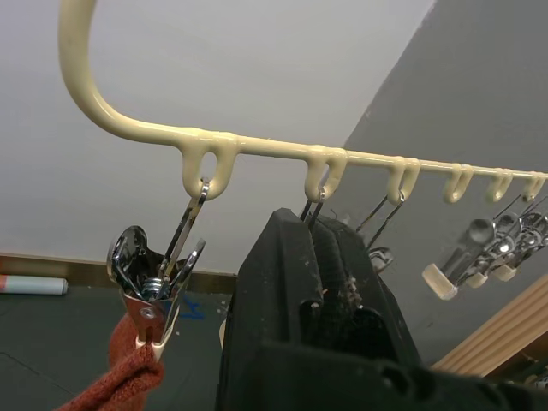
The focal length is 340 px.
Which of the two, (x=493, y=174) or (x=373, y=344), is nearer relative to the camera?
(x=373, y=344)

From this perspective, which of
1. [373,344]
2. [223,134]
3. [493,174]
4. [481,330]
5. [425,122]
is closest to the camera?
[373,344]

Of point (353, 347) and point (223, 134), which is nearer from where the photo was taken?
point (353, 347)

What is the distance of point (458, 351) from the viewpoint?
0.524 meters

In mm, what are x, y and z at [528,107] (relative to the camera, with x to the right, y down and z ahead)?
(513, -197, 669)

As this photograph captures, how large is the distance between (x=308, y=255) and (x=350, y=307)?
0.014 meters

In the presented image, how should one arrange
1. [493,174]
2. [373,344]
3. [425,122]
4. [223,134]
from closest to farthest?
[373,344], [223,134], [493,174], [425,122]

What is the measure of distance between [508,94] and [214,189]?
81.4cm

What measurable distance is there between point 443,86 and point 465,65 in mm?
63

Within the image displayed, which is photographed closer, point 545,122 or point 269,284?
point 269,284

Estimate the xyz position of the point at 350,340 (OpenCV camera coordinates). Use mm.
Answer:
(15, 26, 65)

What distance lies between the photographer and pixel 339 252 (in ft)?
0.256

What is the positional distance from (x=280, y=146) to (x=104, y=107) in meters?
0.047

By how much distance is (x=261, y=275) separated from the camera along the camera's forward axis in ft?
0.230

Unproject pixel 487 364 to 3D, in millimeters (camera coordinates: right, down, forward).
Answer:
(298, 218, 464)

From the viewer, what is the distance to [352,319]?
0.065 metres

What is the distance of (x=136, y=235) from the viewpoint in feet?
0.486

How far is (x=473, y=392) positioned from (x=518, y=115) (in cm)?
81.5

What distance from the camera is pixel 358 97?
954mm

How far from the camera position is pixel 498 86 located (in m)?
0.705

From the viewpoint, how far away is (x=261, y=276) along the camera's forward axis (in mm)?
70

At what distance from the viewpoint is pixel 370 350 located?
0.063m
